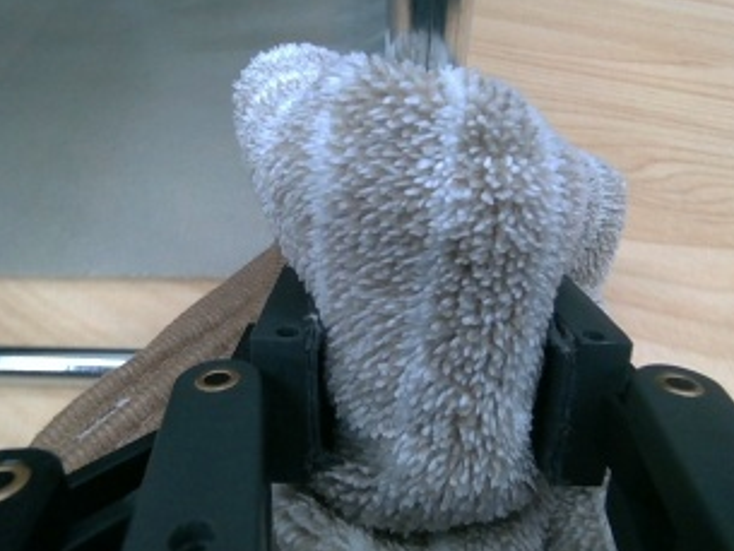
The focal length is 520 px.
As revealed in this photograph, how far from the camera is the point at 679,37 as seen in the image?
22.7 centimetres

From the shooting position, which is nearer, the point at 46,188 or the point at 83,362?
the point at 83,362

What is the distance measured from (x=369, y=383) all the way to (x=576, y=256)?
0.056 m

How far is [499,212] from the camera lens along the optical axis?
0.077 meters

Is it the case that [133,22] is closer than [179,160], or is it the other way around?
[179,160]

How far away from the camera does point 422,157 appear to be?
8.0 centimetres

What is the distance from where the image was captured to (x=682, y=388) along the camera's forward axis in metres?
0.072

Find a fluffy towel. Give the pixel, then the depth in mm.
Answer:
(431,232), 78 mm

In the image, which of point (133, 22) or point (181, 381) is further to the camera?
point (133, 22)

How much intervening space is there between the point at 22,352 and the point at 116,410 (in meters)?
0.057

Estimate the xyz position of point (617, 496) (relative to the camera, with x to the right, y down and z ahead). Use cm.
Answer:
(3.6, 3.2, 7.4)

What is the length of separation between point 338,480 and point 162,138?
156 mm

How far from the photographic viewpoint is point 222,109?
0.668ft

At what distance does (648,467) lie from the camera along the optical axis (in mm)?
62

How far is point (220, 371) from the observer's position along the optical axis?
0.075 metres

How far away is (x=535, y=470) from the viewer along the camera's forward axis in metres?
0.084

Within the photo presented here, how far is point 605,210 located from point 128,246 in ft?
0.446

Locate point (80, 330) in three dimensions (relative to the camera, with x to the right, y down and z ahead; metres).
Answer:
(-0.080, 0.015, 0.146)
